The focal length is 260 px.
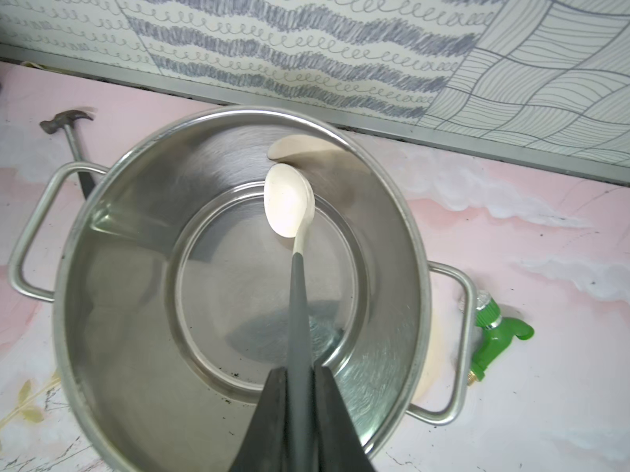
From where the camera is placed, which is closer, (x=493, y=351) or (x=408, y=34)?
(x=408, y=34)

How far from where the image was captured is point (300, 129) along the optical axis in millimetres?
218

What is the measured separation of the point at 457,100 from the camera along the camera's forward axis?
360 millimetres

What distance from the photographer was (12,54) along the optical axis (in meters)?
0.394

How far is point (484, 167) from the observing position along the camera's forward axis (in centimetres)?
40.1

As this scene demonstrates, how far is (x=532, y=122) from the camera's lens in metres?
0.376

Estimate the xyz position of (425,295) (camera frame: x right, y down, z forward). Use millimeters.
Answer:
(77, 39, 193)

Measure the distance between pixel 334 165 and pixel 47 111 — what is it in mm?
454

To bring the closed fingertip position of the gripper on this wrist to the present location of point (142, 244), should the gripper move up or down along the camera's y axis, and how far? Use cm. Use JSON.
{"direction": "up", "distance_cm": 4.1}

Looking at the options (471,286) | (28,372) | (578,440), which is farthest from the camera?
(578,440)

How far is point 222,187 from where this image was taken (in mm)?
321

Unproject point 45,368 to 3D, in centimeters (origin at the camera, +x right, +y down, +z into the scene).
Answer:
(-34.3, 15.7, 31.3)

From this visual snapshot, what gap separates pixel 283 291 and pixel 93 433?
0.217m

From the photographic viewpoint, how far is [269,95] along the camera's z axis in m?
0.408

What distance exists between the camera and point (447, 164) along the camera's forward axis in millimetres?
398

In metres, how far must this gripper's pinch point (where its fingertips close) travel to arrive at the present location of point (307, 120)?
0.175

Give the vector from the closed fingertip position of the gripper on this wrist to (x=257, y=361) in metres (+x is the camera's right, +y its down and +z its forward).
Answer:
(-0.067, 0.097, 0.234)

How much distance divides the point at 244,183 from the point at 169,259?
131mm

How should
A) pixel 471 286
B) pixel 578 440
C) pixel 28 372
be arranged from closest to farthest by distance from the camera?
pixel 471 286 < pixel 28 372 < pixel 578 440

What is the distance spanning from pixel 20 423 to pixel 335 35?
1.879 feet

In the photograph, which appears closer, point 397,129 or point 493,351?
point 493,351

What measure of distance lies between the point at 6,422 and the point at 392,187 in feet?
1.671

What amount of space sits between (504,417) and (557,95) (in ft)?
1.202

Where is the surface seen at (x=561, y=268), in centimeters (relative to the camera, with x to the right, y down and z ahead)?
(33.1, 4.1, 38.3)

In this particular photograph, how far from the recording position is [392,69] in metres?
0.330

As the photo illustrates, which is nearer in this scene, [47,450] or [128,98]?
[47,450]

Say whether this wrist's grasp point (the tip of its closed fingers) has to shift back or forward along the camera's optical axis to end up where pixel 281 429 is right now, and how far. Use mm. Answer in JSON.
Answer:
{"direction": "back", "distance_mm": 27}
